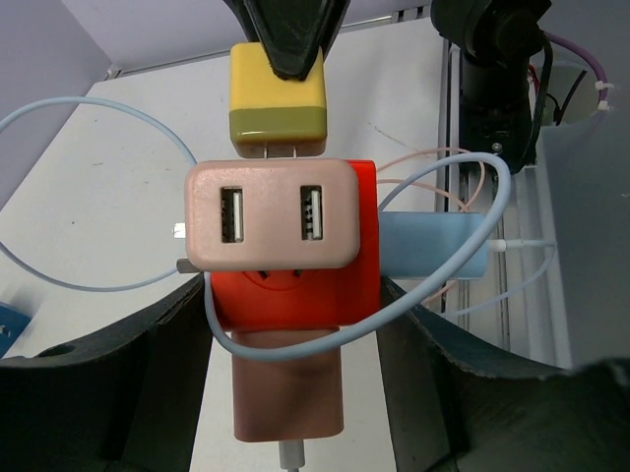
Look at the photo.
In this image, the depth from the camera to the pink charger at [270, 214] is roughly 8.8 centimeters.
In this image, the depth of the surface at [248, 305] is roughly 12.7 centimeters.
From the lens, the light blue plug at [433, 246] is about 14.1 centimeters away.
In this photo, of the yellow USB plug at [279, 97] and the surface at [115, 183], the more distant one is the surface at [115, 183].
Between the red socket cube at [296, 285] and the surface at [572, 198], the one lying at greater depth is the surface at [572, 198].
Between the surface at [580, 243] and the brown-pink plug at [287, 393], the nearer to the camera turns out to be the brown-pink plug at [287, 393].
